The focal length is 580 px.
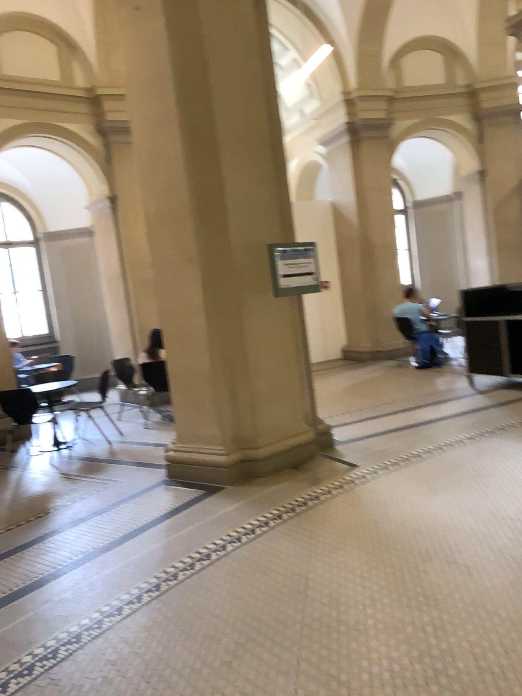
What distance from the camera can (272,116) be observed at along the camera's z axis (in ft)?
15.8

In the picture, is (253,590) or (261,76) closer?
(253,590)

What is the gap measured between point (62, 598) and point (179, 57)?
12.7 ft

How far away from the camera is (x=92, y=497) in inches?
181

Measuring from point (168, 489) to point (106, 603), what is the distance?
5.46 ft

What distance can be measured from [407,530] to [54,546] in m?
2.22

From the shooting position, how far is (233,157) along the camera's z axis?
4609mm

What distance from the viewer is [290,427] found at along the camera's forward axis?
493 cm

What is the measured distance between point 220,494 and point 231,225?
208 centimetres

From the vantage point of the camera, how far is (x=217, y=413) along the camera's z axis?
184 inches

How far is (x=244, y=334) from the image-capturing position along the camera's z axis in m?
4.66

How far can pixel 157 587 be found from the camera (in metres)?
3.01

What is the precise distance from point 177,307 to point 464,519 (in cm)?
263

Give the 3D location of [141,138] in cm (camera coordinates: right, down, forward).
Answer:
(-97, -167, 469)

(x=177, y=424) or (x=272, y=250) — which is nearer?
(x=272, y=250)

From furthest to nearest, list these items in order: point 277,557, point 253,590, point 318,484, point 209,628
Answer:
point 318,484, point 277,557, point 253,590, point 209,628

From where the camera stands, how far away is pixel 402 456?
4.66 m

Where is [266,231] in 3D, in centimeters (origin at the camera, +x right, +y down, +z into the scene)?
(4, -94, 474)

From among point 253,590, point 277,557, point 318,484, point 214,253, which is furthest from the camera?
point 214,253

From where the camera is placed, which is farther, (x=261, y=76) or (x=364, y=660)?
(x=261, y=76)

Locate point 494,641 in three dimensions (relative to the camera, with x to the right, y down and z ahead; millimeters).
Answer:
(909, 1155, 2270)

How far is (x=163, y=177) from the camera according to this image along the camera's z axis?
4.59 m

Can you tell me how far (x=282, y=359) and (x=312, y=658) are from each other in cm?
283
